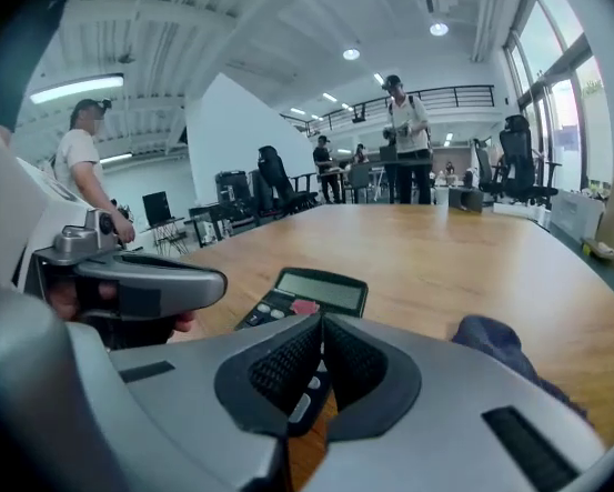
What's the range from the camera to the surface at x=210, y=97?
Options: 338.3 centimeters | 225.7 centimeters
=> 225.7 centimeters
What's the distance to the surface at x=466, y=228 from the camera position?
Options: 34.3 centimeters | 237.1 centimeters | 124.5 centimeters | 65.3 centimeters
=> 34.3 centimeters
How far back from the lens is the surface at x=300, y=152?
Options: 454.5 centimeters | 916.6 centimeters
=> 454.5 centimeters
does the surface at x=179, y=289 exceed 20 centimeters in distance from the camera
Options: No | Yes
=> No
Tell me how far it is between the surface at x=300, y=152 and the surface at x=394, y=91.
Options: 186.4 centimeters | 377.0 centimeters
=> 377.0 centimeters
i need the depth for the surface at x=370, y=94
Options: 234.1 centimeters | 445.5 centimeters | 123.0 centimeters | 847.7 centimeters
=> 445.5 centimeters
